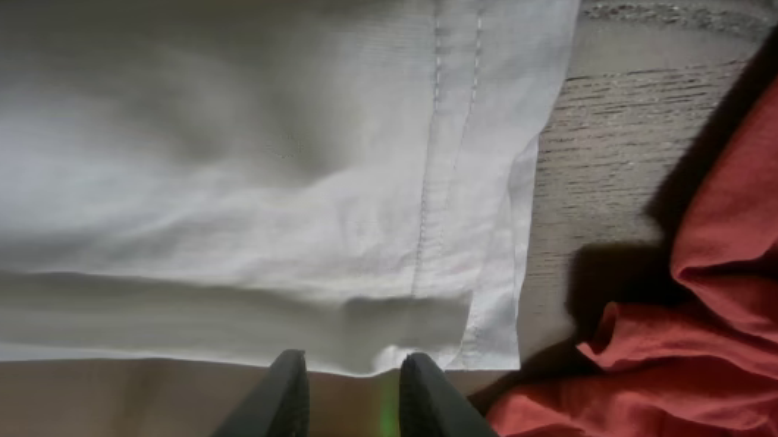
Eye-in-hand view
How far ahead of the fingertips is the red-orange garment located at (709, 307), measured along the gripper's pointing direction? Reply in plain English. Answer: Around 4.1 cm to go.
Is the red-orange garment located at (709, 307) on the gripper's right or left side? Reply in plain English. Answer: Should be right.
